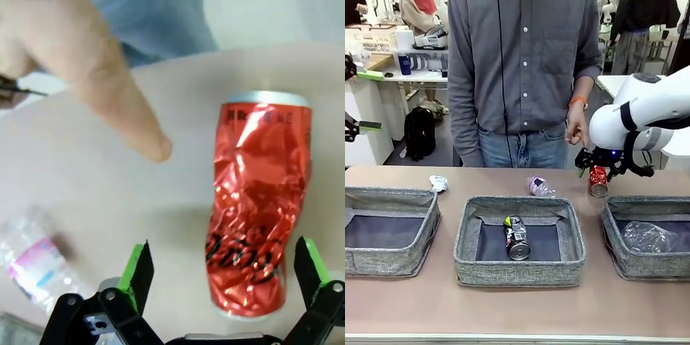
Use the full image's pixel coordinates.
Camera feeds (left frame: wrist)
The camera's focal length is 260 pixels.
For the red drink can at pixel (260, 208), the width is five centimetres.
